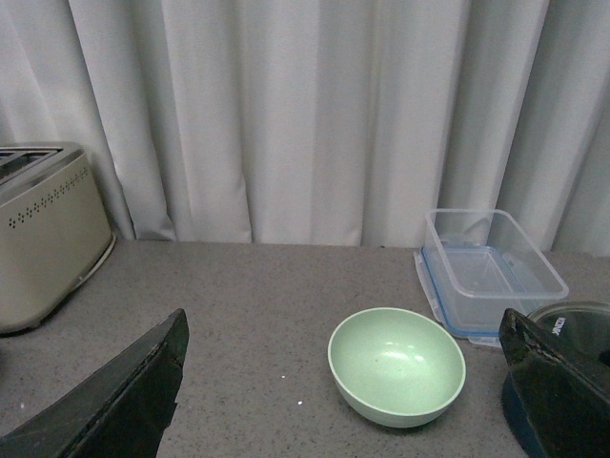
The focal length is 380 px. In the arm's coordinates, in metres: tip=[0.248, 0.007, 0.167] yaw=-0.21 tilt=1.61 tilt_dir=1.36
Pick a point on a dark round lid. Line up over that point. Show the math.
Dark round lid: pixel (582, 329)
Where the gripper would land: below the picture
Gap right in the picture: about 0.276 m
Gap up in the picture: about 0.224 m
Picture right, in the arm's axes = (cos(yaw), sin(yaw)) = (cos(-0.21), sin(-0.21)) = (0.978, -0.208)
Picture up, in the arm's axes = (-sin(yaw), cos(yaw)) = (0.208, 0.978)
Move = gap right * picture right + gap up * picture up = 0.276 * (0.978, -0.208) + 0.224 * (0.208, 0.978) = (0.317, 0.162) m
Target = tip + move = (0.248, 0.007) + (0.317, 0.162) = (0.565, 0.169) m
Distance to move = sqrt(0.317^2 + 0.162^2) = 0.356 m
Already lined up (within 0.02 m)? 0.356 >= 0.02, so no
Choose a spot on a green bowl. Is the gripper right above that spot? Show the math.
Green bowl: pixel (396, 365)
Where the gripper would land: below the picture
Gap right in the picture: about 0.087 m
Gap up in the picture: about 0.231 m
Picture right, in the arm's axes = (cos(yaw), sin(yaw)) = (cos(-0.21), sin(-0.21)) = (0.978, -0.208)
Picture up, in the arm's axes = (-sin(yaw), cos(yaw)) = (0.208, 0.978)
Move = gap right * picture right + gap up * picture up = 0.087 * (0.978, -0.208) + 0.231 * (0.208, 0.978) = (0.133, 0.208) m
Target = tip + move = (0.248, 0.007) + (0.133, 0.208) = (0.381, 0.215) m
Distance to move = sqrt(0.133^2 + 0.208^2) = 0.247 m
Lined up (within 0.02 m)? 0.247 >= 0.02, so no
